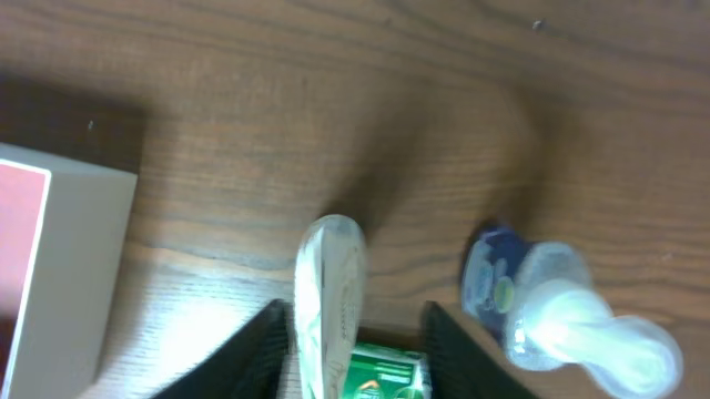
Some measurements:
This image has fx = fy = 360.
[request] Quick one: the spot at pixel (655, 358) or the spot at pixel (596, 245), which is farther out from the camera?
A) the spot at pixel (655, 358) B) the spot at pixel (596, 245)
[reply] B) the spot at pixel (596, 245)
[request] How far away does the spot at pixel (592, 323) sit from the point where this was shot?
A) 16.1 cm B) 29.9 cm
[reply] A) 16.1 cm
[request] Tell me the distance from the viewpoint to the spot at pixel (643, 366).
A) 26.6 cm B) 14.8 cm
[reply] B) 14.8 cm
